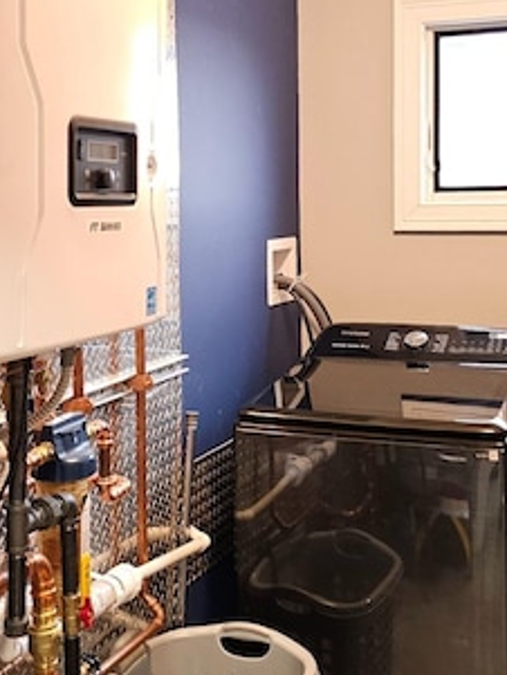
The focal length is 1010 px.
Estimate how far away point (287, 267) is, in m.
2.67
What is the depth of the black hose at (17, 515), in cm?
120.8
